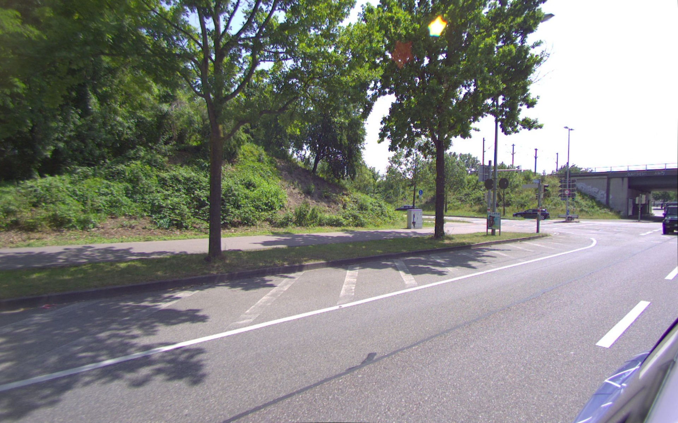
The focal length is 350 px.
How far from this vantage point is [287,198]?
66.9 feet

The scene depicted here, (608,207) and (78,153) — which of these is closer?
(78,153)

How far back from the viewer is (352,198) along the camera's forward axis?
78.6ft

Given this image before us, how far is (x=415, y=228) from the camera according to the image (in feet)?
66.2

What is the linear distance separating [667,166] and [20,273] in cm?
7002

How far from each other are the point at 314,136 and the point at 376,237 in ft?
40.7

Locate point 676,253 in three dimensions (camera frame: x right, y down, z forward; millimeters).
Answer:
(11692, 1531, 12000)

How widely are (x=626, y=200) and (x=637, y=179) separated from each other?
382 cm

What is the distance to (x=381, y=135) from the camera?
53.1 ft

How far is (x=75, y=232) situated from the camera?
11329mm

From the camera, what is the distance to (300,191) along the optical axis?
2210cm

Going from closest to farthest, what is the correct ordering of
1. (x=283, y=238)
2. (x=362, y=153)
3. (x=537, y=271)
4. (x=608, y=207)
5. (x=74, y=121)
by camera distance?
(x=537, y=271) < (x=283, y=238) < (x=74, y=121) < (x=362, y=153) < (x=608, y=207)

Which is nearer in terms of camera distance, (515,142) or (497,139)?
(497,139)

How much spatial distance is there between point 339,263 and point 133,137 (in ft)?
48.2

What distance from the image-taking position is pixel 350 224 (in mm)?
20222

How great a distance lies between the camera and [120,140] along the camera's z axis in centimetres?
1894

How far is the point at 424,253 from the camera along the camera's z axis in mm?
11923

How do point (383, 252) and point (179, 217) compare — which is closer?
point (383, 252)

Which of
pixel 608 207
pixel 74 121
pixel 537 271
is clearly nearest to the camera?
pixel 537 271

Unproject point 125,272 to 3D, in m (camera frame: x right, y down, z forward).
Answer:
(-4.27, 1.28, 7.15)

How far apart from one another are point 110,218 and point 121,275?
7.25 metres

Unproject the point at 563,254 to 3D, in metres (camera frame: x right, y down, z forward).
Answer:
(7.58, 1.51, 11.63)

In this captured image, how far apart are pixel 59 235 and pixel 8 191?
367cm
